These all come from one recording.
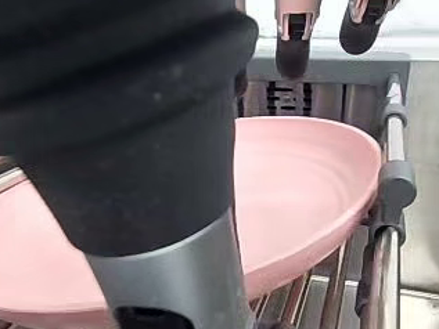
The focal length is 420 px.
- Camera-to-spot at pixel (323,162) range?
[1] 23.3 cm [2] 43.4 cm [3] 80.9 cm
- [1]
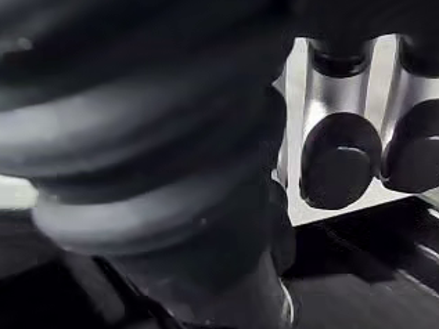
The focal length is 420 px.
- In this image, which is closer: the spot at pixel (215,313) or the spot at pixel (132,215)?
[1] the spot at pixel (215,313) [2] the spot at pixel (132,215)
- [2]
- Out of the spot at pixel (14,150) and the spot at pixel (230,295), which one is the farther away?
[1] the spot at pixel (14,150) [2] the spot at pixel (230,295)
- [2]
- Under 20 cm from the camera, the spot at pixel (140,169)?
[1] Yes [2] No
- [1]
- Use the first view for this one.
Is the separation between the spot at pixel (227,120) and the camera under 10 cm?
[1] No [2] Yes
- [2]
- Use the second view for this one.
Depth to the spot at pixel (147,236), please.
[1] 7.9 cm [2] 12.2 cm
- [1]
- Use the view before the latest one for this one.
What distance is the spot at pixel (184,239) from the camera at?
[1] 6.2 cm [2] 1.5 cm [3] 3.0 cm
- [1]
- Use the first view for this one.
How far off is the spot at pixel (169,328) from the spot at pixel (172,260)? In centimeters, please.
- 1.4 cm
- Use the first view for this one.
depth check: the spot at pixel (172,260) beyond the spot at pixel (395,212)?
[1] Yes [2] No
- [2]
